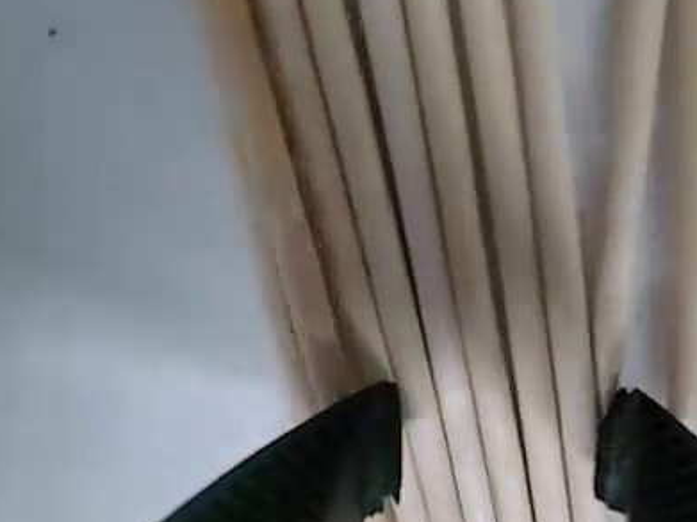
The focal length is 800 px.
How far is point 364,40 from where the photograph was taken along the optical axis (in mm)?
117

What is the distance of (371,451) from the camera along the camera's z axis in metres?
0.12

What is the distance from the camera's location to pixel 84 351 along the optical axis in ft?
0.45

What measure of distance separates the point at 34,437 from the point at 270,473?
5.6 cm

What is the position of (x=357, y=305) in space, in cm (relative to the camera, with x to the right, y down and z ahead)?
(0.1, 0.7, 13.2)

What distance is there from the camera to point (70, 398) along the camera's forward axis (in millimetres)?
141

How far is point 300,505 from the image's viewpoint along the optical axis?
0.10 m

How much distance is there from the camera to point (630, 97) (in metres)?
0.12

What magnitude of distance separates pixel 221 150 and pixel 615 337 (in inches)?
2.76

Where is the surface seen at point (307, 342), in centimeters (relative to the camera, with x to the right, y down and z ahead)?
(-0.7, 1.4, 13.4)

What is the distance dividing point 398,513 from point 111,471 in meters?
0.05

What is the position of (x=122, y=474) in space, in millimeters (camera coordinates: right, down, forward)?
(-40, 38, 147)

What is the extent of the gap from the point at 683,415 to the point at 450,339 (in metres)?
0.04

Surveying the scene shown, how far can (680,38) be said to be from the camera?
0.369 ft

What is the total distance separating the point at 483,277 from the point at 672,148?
35 mm

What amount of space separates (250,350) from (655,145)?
0.240 feet

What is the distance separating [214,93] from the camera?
120mm

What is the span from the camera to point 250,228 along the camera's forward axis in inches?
5.05
